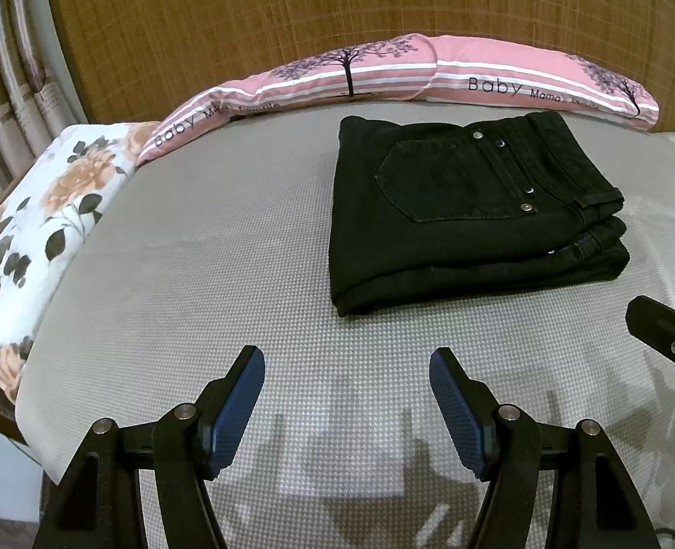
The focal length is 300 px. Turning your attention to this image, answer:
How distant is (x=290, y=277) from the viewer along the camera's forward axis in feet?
0.811

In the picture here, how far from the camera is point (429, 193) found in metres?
0.250

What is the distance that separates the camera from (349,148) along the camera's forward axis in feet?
0.922

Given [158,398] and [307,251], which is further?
[307,251]

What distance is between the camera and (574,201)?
18.8cm

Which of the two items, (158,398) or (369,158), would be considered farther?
(369,158)

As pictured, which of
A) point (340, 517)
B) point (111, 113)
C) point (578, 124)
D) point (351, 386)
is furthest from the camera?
point (111, 113)

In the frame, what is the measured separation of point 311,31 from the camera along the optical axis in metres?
0.496

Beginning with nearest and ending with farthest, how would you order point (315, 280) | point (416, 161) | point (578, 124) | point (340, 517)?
point (340, 517) → point (315, 280) → point (416, 161) → point (578, 124)

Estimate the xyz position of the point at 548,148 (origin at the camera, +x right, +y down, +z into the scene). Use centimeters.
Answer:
(20.9, -12.5, 23.1)

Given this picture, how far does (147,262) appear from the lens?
0.965 ft

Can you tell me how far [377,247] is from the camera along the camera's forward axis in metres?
0.209

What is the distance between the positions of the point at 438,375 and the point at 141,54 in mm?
913

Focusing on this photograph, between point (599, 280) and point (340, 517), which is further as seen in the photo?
point (599, 280)

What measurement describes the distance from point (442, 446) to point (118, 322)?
30.0 cm

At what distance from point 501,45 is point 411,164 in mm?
379

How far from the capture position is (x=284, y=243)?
0.274 meters

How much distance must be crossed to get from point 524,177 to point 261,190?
27.8 centimetres

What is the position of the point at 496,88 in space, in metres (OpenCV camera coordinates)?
(0.253, -0.299, 0.377)

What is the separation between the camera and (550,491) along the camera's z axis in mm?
113

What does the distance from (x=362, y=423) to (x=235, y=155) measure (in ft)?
1.296

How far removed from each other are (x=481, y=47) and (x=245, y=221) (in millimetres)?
469

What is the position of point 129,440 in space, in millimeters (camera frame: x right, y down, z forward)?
(-61, 48, 64)
